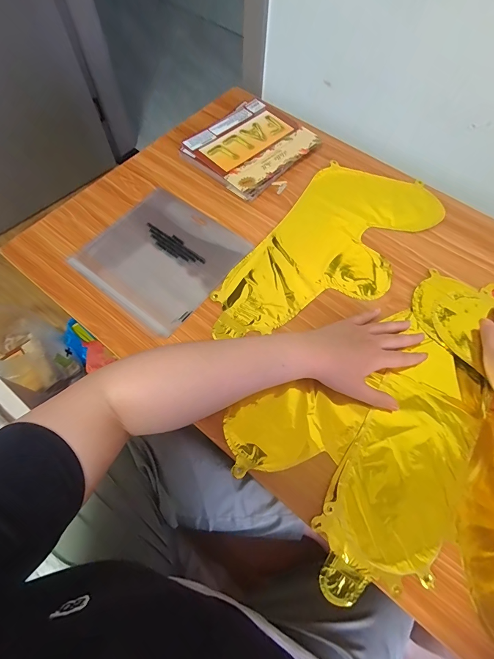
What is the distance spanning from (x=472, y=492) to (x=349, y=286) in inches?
11.31

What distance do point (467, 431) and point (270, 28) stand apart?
865 mm

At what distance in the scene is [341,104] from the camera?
927mm

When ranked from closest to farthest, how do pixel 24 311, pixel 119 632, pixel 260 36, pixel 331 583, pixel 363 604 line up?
pixel 119 632
pixel 331 583
pixel 363 604
pixel 260 36
pixel 24 311

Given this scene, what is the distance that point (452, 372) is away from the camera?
1.358 feet

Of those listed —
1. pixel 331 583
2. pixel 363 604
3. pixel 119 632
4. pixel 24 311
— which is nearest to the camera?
pixel 119 632

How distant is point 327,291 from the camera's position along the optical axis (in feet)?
1.50

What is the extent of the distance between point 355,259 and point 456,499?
328mm

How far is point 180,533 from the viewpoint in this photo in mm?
644

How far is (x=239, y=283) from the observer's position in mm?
455

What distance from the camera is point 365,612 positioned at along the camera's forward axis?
473 mm

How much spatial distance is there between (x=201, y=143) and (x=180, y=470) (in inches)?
21.84

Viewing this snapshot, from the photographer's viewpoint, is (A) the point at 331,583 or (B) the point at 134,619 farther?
(A) the point at 331,583

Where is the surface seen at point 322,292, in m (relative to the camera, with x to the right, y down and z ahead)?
(0.109, -0.053, 0.457)

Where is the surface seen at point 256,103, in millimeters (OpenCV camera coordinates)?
(17, -423, 592)

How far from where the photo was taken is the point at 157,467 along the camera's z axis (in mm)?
509

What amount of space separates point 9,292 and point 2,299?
0.138 ft

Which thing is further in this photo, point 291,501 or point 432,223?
point 432,223

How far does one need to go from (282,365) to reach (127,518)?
36.3 cm

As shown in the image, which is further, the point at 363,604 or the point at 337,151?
the point at 337,151

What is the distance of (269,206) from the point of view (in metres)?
0.54

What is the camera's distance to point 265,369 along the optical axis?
1.185 ft

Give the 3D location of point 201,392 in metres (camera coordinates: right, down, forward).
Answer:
(-0.050, 0.070, 0.349)
